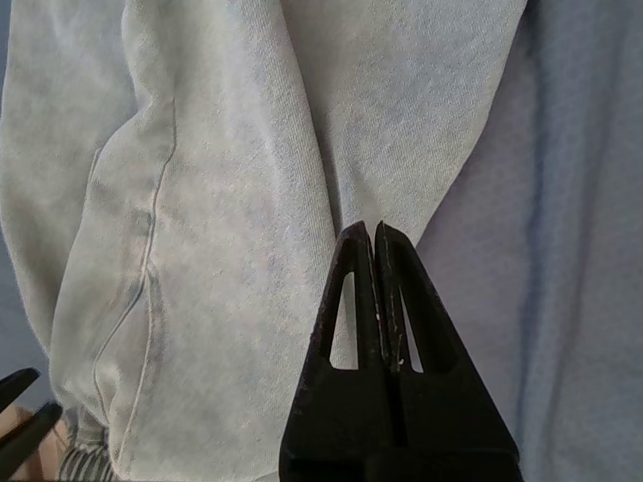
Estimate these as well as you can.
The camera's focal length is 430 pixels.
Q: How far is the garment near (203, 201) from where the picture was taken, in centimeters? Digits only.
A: 27.1
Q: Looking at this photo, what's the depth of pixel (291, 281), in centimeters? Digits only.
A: 25.2
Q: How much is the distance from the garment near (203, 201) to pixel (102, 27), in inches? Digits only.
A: 5.4
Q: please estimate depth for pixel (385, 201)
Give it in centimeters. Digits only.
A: 23.8
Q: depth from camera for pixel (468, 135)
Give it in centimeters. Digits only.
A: 22.6
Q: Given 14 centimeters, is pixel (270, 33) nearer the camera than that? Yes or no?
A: no
